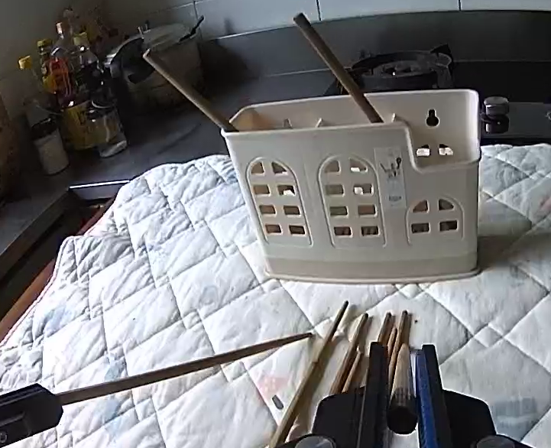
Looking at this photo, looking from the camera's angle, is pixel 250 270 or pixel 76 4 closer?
pixel 250 270

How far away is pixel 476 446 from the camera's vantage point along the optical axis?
2.80 inches

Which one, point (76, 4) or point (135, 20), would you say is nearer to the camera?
point (76, 4)

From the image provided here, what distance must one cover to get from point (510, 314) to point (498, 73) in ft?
2.312

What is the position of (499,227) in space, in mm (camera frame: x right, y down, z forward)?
(207, 2, 403)

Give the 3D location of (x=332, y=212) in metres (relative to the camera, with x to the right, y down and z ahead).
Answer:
(0.043, -0.009, 0.361)

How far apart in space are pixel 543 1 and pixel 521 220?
0.737 m

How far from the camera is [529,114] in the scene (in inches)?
25.85

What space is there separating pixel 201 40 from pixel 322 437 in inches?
47.81

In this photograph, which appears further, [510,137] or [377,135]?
[510,137]

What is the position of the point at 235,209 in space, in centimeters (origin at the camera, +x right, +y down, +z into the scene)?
(-4.7, -1.6, 55.1)

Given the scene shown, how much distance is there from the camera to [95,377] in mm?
374

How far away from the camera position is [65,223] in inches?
32.90

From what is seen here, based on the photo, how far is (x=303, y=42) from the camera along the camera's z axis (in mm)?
1063

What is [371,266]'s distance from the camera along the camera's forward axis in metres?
0.380

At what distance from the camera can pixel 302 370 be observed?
0.327 meters

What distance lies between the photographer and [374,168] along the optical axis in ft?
1.074

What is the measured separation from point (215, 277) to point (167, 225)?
142mm

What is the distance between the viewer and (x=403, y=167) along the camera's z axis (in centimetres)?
32.1

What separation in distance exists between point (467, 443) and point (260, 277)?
0.359 m

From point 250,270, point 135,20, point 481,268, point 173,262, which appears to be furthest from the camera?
point 135,20

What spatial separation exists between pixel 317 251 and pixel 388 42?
2.543ft

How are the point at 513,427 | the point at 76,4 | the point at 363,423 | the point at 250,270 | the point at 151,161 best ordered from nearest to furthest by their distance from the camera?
the point at 363,423 < the point at 513,427 < the point at 250,270 < the point at 151,161 < the point at 76,4
